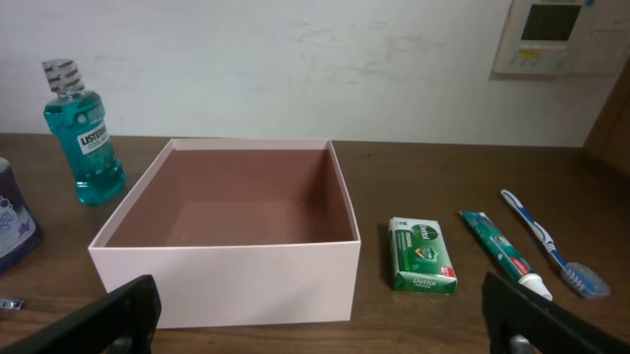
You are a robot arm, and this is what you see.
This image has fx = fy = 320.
Of point (265, 110) and point (245, 333), the more distant from the viewpoint is point (265, 110).
The camera is separated from point (599, 130) by 60.3cm.
The distance from the camera to point (564, 124) is 61.5cm.
The camera sees point (517, 222) at a depth of 41.1cm.
In the real scene, point (579, 27) and point (517, 222) are separated by 36.2cm, point to point.
The 3D distance between point (265, 110) and point (535, 113) comes to 51.4cm.
Point (535, 113) lies at roughly 60.3cm from the camera.
The photo places point (579, 27) at a depth of 51.5cm.
